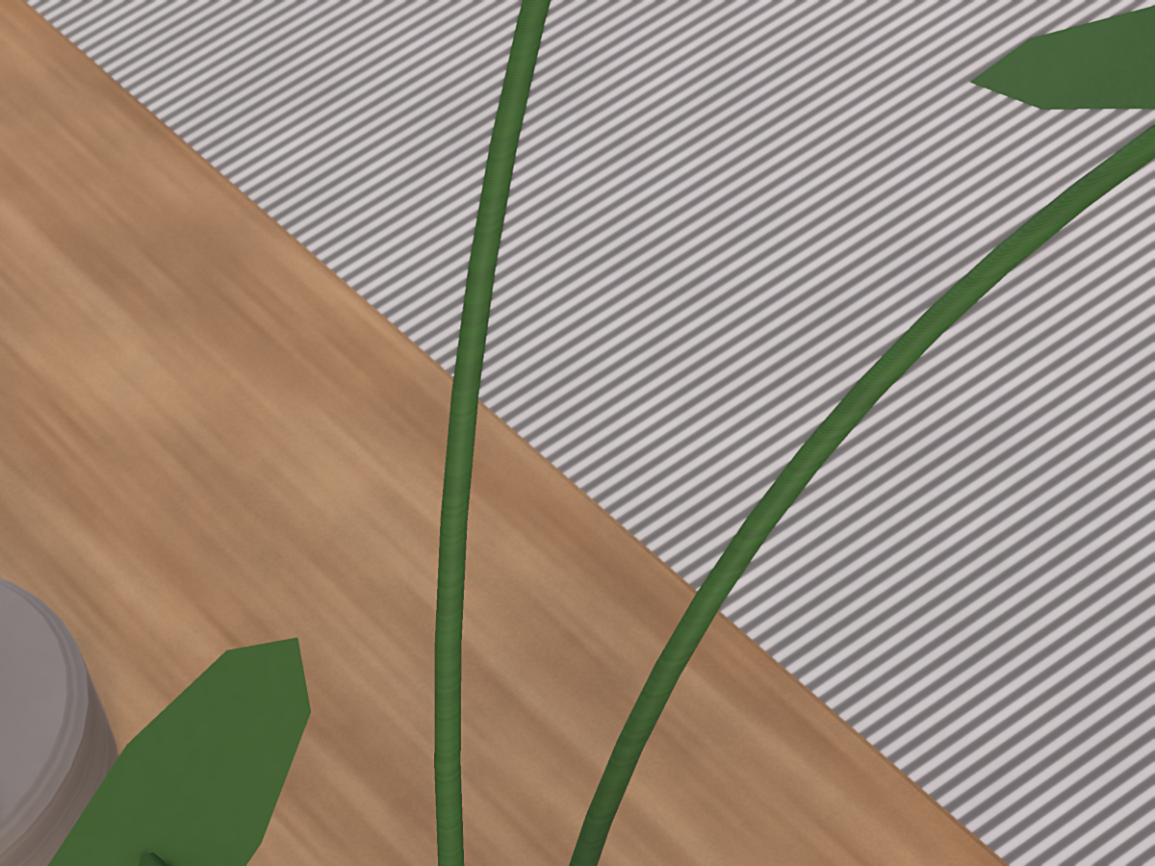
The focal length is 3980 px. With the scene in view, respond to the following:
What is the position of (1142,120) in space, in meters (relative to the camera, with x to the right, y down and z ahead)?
(0.324, -0.180, 2.285)

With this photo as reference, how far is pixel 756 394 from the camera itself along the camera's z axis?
85.98 inches

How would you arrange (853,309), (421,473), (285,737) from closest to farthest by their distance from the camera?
1. (285,737)
2. (421,473)
3. (853,309)

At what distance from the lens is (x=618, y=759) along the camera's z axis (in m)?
0.577

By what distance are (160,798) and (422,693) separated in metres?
0.283

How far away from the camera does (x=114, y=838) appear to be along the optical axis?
68.2 centimetres

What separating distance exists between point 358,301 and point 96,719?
17.2 centimetres

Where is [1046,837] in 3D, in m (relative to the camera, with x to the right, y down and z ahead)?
(0.227, 0.196, 1.923)

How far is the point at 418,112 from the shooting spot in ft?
7.937

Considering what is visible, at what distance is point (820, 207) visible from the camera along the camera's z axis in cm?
228.5

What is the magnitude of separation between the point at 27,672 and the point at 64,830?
0.042 metres

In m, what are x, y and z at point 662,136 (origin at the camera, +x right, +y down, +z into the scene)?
(0.051, -0.176, 2.358)

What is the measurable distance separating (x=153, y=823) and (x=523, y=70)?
7.23 inches

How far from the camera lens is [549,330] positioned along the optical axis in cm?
225.4

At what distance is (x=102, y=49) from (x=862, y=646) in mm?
753

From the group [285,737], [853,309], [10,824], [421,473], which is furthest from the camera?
[853,309]

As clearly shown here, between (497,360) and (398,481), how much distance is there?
1.232 m

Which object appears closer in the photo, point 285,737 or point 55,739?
point 285,737

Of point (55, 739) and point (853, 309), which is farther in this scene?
point (853, 309)

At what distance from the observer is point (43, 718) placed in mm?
928

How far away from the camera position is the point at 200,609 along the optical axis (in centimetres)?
99.5

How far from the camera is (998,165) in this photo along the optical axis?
2281 millimetres
